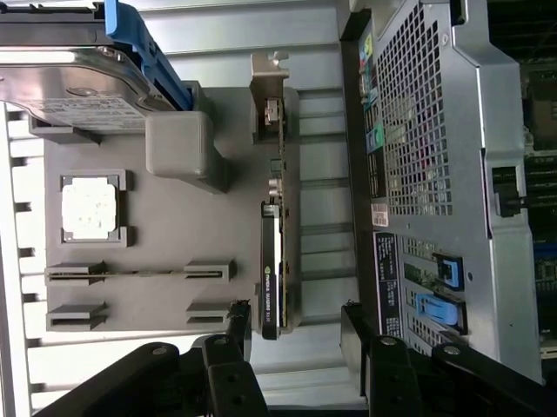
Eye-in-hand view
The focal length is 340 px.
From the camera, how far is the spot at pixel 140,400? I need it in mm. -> 88 millimetres
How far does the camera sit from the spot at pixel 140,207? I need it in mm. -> 294 millimetres
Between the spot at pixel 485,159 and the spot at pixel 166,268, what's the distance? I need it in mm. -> 249 millimetres
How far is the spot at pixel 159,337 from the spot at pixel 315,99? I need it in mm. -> 251 millimetres
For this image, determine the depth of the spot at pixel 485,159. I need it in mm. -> 134 millimetres
